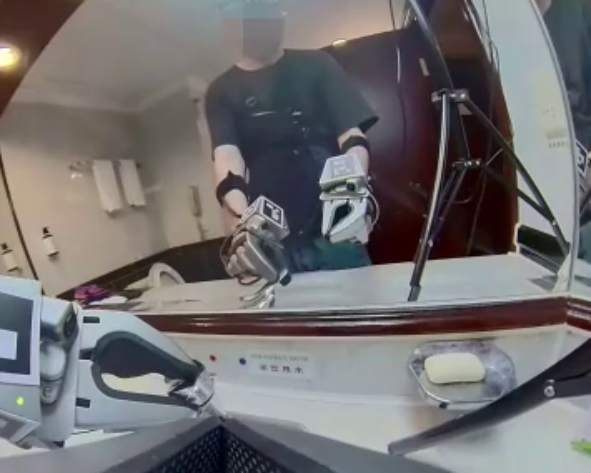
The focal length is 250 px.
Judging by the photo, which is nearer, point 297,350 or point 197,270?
point 297,350

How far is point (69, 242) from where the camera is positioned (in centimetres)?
111.8

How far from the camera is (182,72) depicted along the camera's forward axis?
168.3 cm

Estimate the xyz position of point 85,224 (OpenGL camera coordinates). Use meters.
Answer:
(-1.298, 0.140, -1.250)

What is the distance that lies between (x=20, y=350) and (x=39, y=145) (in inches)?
69.17

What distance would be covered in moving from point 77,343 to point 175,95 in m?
2.16

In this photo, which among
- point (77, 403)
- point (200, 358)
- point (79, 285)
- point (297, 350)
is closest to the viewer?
point (77, 403)

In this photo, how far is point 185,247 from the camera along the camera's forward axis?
1.95m

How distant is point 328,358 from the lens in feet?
0.98

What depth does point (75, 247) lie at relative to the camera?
1158mm

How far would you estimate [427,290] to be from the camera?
0.59 metres

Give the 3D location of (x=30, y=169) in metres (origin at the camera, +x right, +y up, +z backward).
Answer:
(-1.440, 0.486, -0.944)

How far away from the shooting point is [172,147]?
5.976ft

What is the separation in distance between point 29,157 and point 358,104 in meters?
1.68

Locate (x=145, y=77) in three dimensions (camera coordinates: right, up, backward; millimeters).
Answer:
(-1016, 1250, -1564)

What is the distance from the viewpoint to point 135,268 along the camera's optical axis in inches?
61.66

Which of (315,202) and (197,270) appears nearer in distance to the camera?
(315,202)

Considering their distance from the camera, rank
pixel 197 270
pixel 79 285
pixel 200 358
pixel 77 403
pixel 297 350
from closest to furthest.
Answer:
pixel 77 403, pixel 297 350, pixel 200 358, pixel 79 285, pixel 197 270

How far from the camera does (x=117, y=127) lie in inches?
63.86

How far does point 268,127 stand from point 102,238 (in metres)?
1.34

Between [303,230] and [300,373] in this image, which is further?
[303,230]

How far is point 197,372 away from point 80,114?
205.1 cm

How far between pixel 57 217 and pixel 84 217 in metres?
0.18
